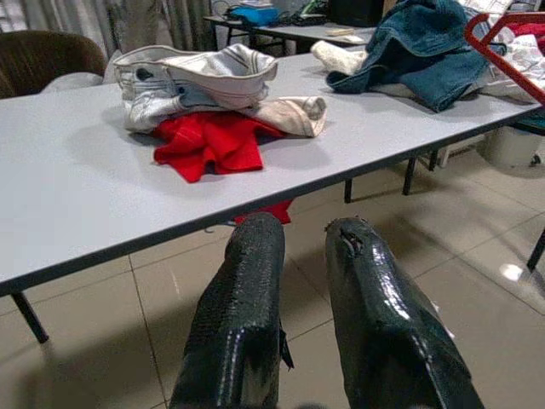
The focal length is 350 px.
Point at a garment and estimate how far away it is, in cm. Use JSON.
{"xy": [199, 138], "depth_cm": 45.5}
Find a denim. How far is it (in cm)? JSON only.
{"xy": [419, 50], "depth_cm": 63.4}
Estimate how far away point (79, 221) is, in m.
0.355
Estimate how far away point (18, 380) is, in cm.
91.2
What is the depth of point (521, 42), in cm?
71.6
